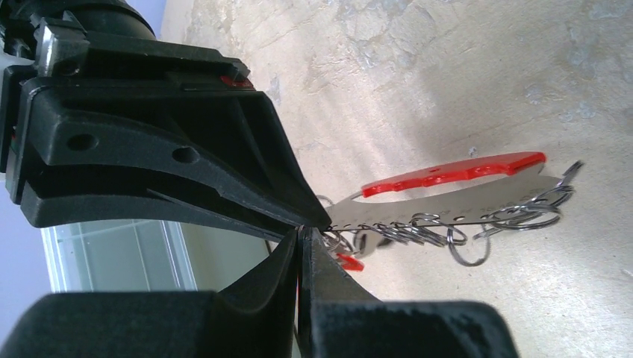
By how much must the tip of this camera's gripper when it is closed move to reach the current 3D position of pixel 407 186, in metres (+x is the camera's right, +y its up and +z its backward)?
(0.068, 0.021, -0.077)

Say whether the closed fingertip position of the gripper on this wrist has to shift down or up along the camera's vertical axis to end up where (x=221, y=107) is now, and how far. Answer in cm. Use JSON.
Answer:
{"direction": "up", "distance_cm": 5.9}

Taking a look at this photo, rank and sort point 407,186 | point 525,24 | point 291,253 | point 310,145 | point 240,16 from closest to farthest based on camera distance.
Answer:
point 291,253
point 525,24
point 407,186
point 310,145
point 240,16

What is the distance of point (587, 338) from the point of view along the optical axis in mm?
170

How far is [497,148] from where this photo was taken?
0.190m

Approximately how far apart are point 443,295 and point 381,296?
6.2cm

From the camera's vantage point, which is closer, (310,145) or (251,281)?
(251,281)

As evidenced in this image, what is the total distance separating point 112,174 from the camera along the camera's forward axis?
12.3 cm

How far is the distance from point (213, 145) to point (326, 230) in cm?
7.0

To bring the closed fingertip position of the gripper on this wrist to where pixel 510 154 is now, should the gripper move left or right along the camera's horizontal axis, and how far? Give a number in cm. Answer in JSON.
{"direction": "right", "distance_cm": 11.8}

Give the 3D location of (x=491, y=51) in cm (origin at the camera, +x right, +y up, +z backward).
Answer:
(9.9, 7.6, -18.5)

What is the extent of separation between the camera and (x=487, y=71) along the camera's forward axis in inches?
7.41

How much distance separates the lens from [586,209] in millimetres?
162

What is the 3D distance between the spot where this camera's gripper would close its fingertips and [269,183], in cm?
3.0

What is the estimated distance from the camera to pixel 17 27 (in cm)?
12.8

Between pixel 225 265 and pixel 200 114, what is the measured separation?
25.3cm

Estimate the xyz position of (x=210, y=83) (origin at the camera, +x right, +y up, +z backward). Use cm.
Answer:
(-5.0, 4.4, -14.3)

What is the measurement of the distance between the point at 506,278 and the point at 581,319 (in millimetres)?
39

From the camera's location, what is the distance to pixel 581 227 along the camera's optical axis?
165mm

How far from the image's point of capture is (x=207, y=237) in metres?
0.349

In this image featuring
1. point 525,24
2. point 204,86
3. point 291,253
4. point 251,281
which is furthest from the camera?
point 525,24

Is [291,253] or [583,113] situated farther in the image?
[583,113]

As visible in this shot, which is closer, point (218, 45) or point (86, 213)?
point (86, 213)

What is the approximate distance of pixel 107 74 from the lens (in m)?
0.116

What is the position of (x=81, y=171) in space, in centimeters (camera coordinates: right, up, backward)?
(-8.9, 0.4, -11.7)

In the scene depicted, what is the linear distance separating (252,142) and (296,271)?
0.239 feet

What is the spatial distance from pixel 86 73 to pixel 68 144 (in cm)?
2.7
